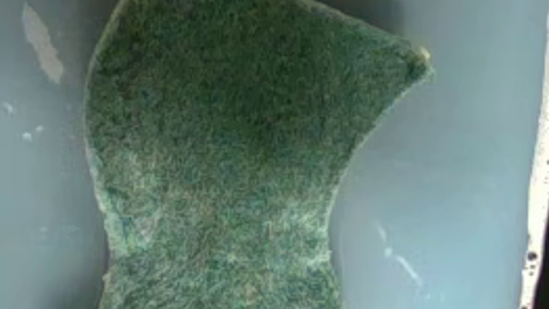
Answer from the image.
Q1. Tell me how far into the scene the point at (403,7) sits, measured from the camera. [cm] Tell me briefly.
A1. Depth: 17.7 cm.

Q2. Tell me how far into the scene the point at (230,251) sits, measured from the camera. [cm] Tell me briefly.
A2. Depth: 15.2 cm.

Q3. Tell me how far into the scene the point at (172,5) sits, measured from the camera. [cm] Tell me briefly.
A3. Depth: 14.3 cm.

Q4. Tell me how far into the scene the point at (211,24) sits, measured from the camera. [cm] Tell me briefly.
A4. Depth: 14.4 cm.

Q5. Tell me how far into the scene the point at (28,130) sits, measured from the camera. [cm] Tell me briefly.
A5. Depth: 16.4 cm.

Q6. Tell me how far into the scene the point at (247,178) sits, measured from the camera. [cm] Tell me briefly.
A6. Depth: 15.0 cm.

